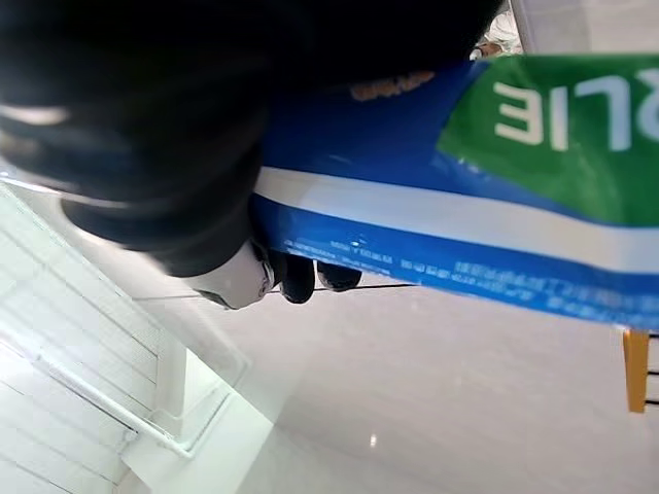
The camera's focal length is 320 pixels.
* **depth reading for the spot at pixel (312, 231):** 85 millimeters
* **depth reading for the spot at pixel (193, 130):** 60 millimeters
* **depth reading for the spot at pixel (158, 199):** 61 millimeters
* **depth reading for the spot at pixel (472, 197):** 60 millimeters
* **depth reading for the spot at pixel (224, 210):** 76 millimeters
* **depth reading for the spot at pixel (80, 423):** 1775 millimeters
* **line length the spot at pixel (158, 199) to the spot at pixel (193, 130):** 14 millimeters
* **distance camera to the spot at pixel (479, 236):** 60 millimeters
